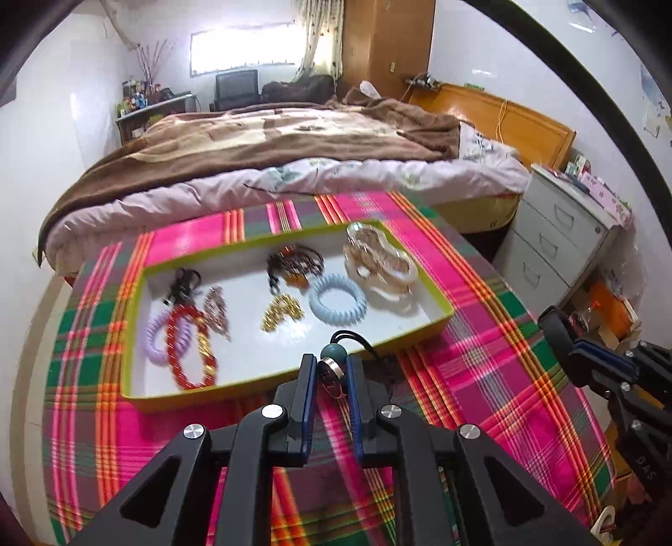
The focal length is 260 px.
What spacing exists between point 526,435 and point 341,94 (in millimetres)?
2805

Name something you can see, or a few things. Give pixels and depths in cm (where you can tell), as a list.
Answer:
- grey drawer cabinet (555, 235)
- red bead bracelet (185, 349)
- green-rimmed tray (441, 309): 22.2 cm
- lilac coil band (151, 334)
- teal bead (334, 352): 12.5 cm
- plaid cloth (483, 378): 20.0 cm

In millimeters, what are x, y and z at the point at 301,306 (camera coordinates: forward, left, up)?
(242, 30, -12)

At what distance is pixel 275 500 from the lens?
129 millimetres

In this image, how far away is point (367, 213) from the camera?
370 millimetres

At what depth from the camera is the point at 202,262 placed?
24.9 centimetres

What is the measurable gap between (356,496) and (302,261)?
0.225 meters

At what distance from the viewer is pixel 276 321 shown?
227mm

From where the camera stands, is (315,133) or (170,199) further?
(315,133)

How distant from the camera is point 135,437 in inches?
5.44

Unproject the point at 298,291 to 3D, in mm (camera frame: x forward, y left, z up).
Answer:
(254, 34, 2)

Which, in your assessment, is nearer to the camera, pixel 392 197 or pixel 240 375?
pixel 240 375

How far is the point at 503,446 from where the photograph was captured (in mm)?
153

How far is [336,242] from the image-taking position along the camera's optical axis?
0.960 feet

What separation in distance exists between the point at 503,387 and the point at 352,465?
156 mm

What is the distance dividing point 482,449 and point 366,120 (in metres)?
1.645

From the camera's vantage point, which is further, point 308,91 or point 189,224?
point 308,91

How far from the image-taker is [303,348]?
0.696ft
